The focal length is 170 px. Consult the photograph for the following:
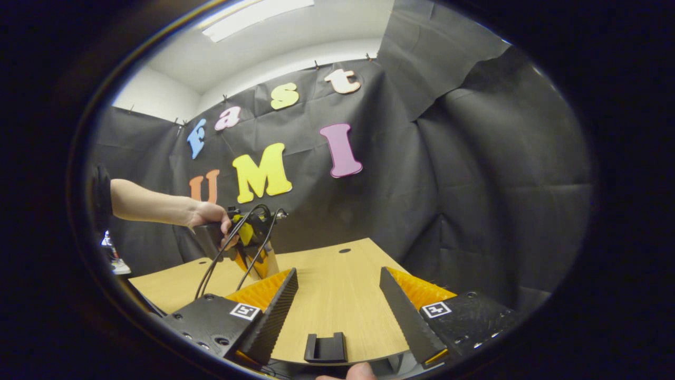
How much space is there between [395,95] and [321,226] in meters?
0.927

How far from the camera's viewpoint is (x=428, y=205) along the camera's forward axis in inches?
28.53

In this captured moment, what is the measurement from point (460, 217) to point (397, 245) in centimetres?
33.9

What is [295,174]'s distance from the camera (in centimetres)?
85.8

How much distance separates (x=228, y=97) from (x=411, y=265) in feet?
6.569

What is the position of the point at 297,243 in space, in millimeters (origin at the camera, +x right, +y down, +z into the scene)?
(-225, 283, 835)

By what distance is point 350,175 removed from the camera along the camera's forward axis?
0.818 m

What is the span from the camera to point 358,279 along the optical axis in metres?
0.411

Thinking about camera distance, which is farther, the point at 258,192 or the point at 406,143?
the point at 258,192

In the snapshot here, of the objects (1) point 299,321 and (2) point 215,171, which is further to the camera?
(2) point 215,171

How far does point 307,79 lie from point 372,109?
0.617 meters

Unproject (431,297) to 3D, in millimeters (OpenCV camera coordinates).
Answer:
(60, 77, 80)

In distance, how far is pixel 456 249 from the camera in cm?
62.2

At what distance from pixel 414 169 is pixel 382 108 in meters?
0.431

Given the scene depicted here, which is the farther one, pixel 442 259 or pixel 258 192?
pixel 258 192

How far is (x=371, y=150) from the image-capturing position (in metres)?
0.819

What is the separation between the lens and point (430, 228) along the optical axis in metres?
0.732

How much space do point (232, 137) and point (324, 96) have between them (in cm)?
70.4

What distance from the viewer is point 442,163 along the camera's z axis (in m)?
0.645

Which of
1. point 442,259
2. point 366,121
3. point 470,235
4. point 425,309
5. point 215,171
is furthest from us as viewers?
point 215,171

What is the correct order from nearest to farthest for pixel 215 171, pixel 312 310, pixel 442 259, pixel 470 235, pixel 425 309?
pixel 425 309
pixel 312 310
pixel 470 235
pixel 442 259
pixel 215 171

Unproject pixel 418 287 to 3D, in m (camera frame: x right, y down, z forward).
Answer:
(0.057, 0.076, 0.096)

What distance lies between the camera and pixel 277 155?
0.898 meters
